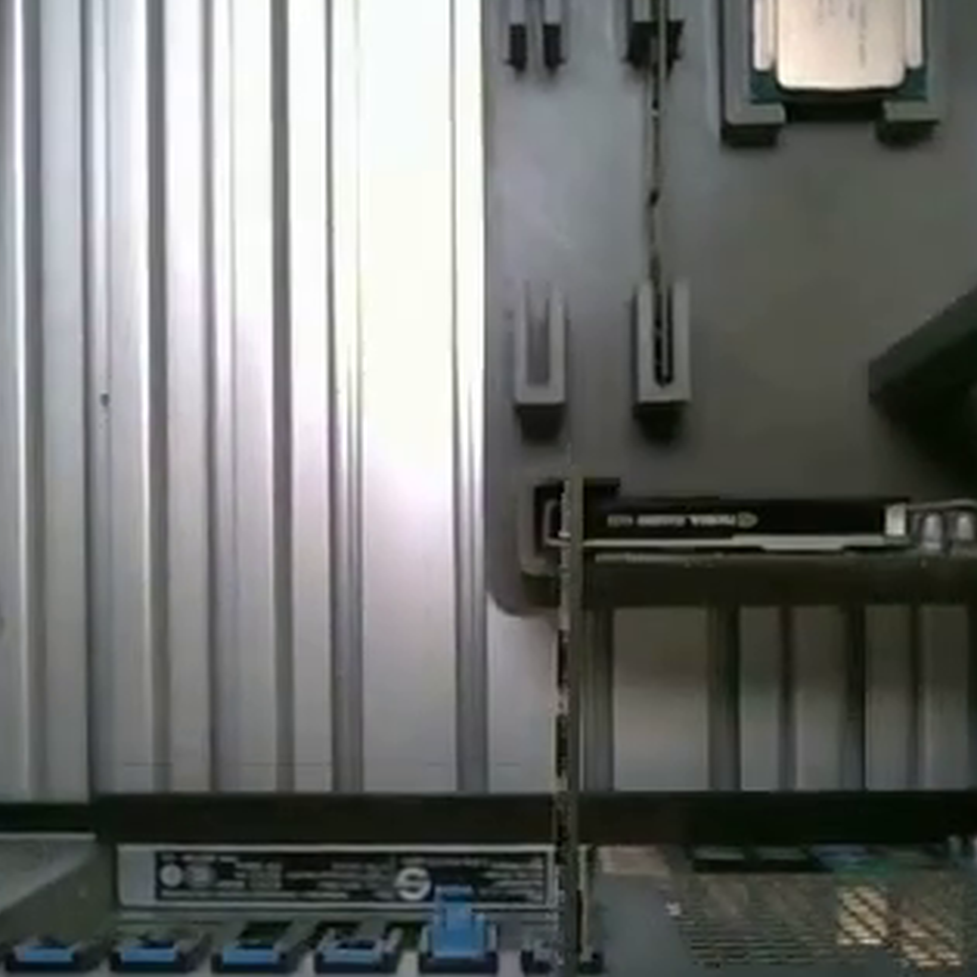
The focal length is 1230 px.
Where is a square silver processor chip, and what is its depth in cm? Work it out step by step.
Location: (838, 10)
Edge pixels: (755, 18), (922, 18)
Size in the image = 922 − 755 = 167 px
Actual size ≈ 5.0 cm
Depth = focal length × actual size / size in the image = 1230 × 5.0 / 167 = 36.8 cm
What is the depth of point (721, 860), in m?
0.346
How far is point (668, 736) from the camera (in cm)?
38.5
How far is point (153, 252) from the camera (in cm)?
38.8
